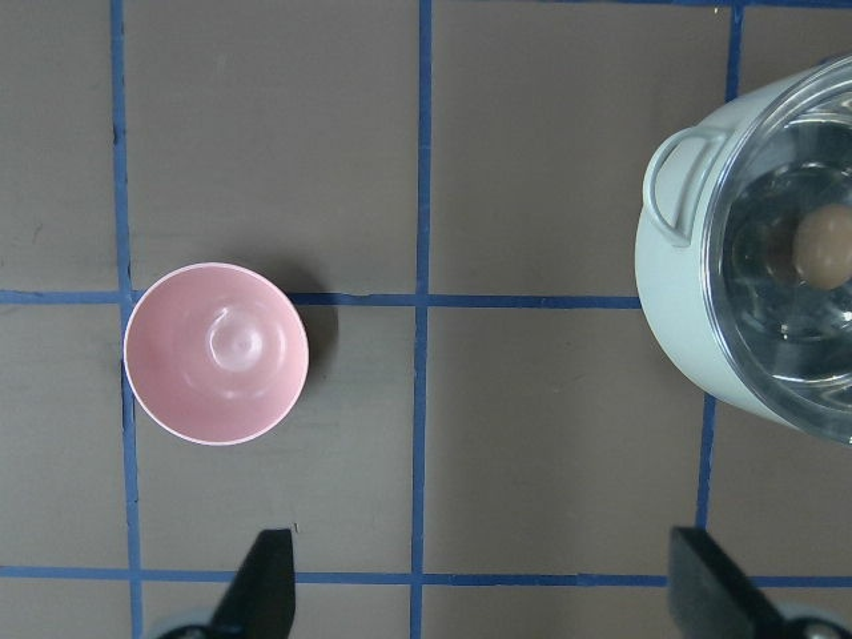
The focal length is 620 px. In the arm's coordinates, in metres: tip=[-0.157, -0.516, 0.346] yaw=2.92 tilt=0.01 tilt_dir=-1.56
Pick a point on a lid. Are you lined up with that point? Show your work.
Lid: at (776, 246)
Where the gripper would land: (446, 352)
Offset right in the picture ≈ 0.245 m
Offset up in the picture ≈ 0.081 m
Picture right, in the arm's axes = (cos(yaw), sin(yaw)) = (cos(2.92), sin(2.92)) = (-0.976, 0.220)
Picture up, in the arm's axes = (-sin(yaw), cos(yaw)) = (-0.220, -0.976)
Move = offset right * picture right + offset up * picture up = 0.245 * (-0.976, 0.220) + 0.081 * (-0.220, -0.976) = (-0.257, -0.025) m
Goal = tip + move = (-0.157, -0.516) + (-0.257, -0.025) = (-0.414, -0.541) m
Length of the move = sqrt((-0.257)^2 + (-0.025)^2) = 0.258 m
Lined up (within 0.02 m)? 0.258 >= 0.02, so no
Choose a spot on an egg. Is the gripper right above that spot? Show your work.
Egg: at (823, 233)
Where the gripper would land: (446, 352)
Offset right in the picture ≈ 0.263 m
Offset up in the picture ≈ 0.090 m
Picture right, in the arm's axes = (cos(yaw), sin(yaw)) = (cos(2.92), sin(2.92)) = (-0.976, 0.220)
Picture up, in the arm's axes = (-sin(yaw), cos(yaw)) = (-0.220, -0.976)
Move = offset right * picture right + offset up * picture up = 0.263 * (-0.976, 0.220) + 0.090 * (-0.220, -0.976) = (-0.276, -0.030) m
Goal = tip + move = (-0.157, -0.516) + (-0.276, -0.030) = (-0.433, -0.546) m
Length of the move = sqrt((-0.276)^2 + (-0.030)^2) = 0.278 m
Lined up (within 0.02 m)? 0.278 >= 0.02, so no
